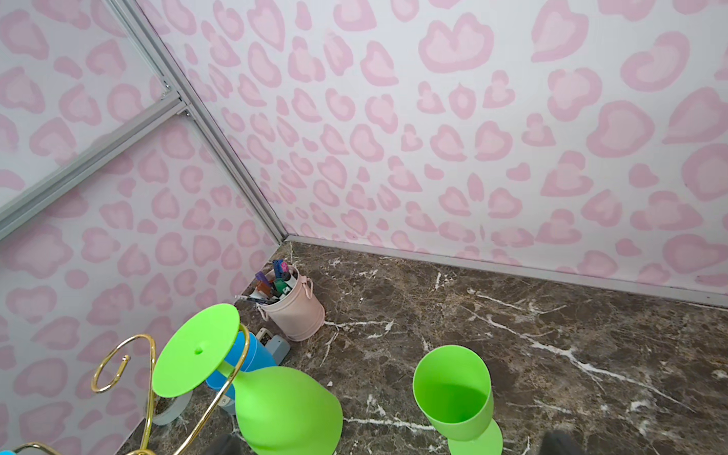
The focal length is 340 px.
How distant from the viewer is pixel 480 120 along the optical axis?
0.506 m

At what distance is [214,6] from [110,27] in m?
0.228

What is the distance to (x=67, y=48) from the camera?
64.9cm

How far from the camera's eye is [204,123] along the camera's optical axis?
2.675ft

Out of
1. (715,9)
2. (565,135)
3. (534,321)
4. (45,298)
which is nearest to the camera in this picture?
(715,9)

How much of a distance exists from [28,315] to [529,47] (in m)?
0.873

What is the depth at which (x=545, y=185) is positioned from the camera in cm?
51.3

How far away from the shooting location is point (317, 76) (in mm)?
605

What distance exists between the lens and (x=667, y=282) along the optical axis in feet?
1.659

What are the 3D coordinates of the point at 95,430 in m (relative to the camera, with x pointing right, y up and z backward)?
(-0.539, -0.383, -0.705)

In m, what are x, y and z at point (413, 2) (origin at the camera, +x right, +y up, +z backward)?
(0.066, 0.266, -0.456)

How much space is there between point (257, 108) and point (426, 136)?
0.363 meters

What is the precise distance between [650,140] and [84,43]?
35.47 inches

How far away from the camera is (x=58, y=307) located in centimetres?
65.4

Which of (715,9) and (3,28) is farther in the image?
(3,28)

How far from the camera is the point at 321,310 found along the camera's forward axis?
2.325ft

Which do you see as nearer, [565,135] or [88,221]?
[565,135]

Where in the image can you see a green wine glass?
(289, 421)
